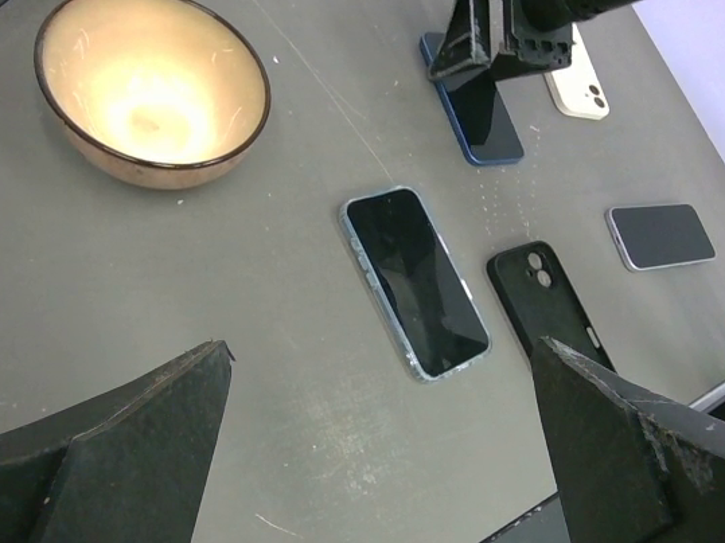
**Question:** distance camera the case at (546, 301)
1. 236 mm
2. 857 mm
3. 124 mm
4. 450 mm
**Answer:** 4. 450 mm

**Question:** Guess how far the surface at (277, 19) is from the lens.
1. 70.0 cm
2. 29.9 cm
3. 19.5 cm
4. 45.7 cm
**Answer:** 4. 45.7 cm

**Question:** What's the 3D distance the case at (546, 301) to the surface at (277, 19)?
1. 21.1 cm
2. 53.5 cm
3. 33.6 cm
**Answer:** 3. 33.6 cm

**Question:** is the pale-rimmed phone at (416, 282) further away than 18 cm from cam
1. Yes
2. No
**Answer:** 1. Yes

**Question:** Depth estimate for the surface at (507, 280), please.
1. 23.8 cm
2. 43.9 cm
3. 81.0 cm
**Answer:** 2. 43.9 cm

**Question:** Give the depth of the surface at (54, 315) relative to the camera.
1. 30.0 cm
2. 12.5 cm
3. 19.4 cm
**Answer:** 1. 30.0 cm

